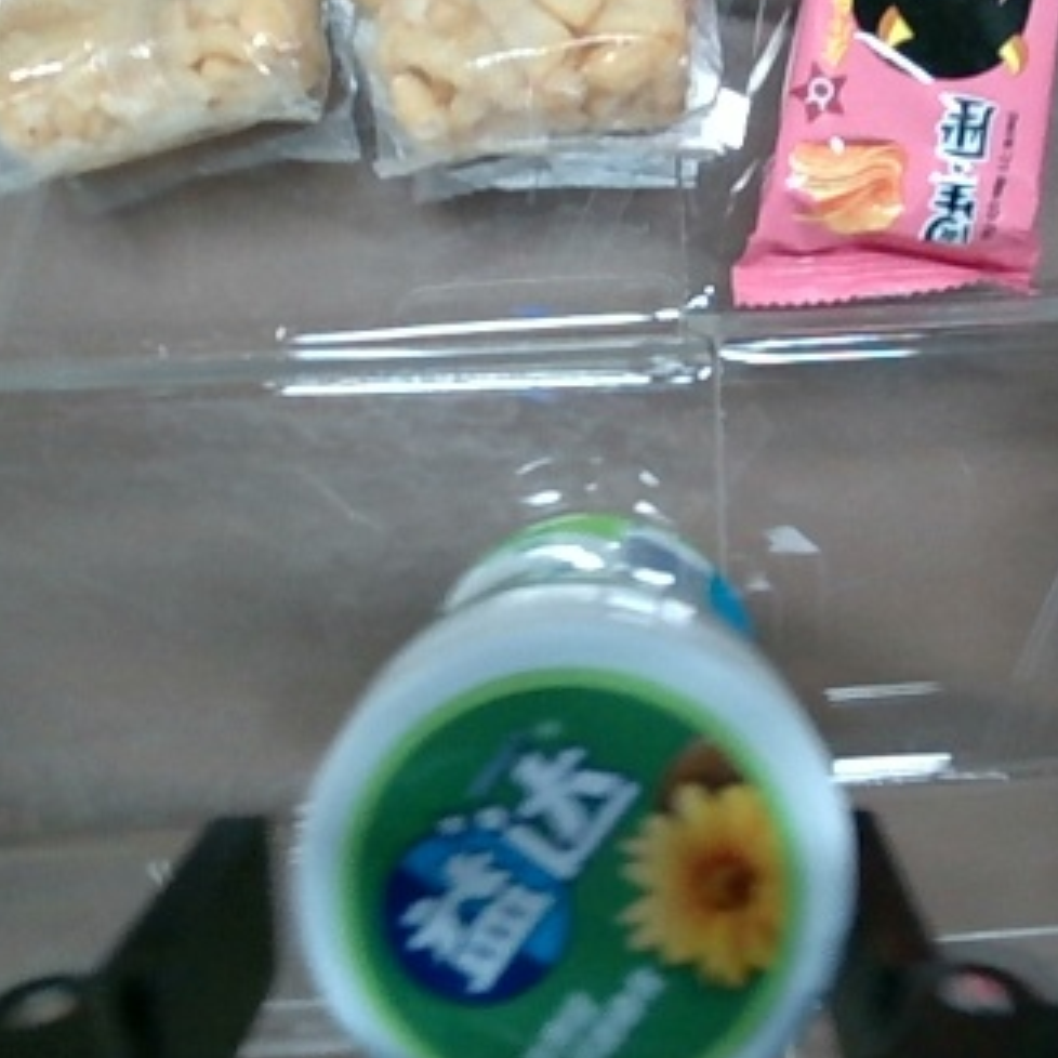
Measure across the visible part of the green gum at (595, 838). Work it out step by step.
Physical size: about 5.4 cm
Edges: (322, 1004), (803, 713)
Size in pixels = sqrt((803 - 322)^2 + (1004 - 713)^2) = 562 px
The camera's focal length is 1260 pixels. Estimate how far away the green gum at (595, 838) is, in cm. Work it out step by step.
Distance = focal length * physical size / size in pixels = 1260 * 5.4 / 562 = 12.1 cm
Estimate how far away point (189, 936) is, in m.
0.12
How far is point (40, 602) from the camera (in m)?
0.28
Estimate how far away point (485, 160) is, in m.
0.24
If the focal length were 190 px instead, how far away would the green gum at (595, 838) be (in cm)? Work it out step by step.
Distance = focal length * physical size / size in pixels = 190 * 5.4 / 562 = 1.8 cm
